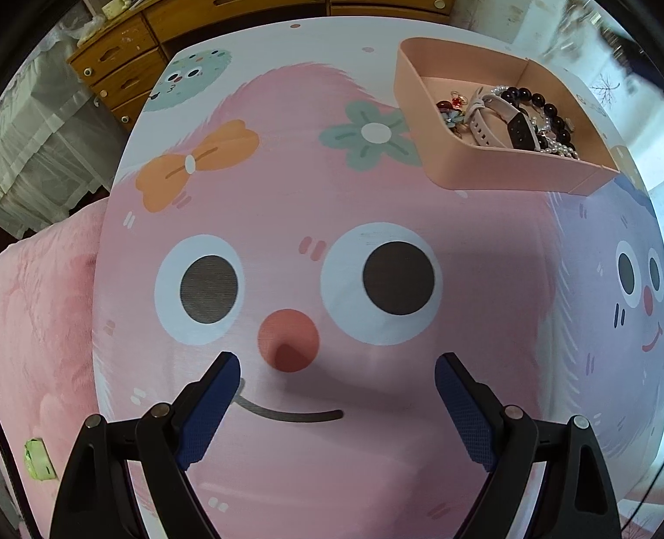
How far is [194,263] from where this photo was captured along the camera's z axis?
6.00 inches

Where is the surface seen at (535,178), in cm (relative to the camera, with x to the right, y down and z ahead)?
(14.0, -6.5, 13.7)

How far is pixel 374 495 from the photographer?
11.3cm

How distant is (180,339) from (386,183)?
16.0 centimetres

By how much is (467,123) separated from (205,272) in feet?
0.660

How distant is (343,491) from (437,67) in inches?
12.72

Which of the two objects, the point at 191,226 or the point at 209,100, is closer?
the point at 191,226

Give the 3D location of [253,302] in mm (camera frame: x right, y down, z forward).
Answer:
(-44, 18, 145)

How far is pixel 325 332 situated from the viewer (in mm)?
139

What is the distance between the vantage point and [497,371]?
0.419 ft

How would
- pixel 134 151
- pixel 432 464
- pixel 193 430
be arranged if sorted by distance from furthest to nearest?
pixel 134 151, pixel 432 464, pixel 193 430

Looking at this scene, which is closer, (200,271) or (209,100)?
(200,271)

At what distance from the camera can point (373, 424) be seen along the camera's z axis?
0.411 feet

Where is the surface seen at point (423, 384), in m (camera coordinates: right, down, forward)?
(0.050, 0.062, 0.129)

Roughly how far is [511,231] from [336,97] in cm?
16.3

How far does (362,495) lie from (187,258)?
182 mm

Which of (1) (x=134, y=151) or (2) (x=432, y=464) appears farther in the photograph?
(1) (x=134, y=151)

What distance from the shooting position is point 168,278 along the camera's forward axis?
151mm

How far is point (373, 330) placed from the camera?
0.138 m

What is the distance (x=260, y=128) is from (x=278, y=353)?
0.158 metres

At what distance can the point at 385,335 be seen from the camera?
0.137 metres

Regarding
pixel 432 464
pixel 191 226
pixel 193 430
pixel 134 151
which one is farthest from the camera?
pixel 134 151

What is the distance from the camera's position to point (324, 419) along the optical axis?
0.418 ft
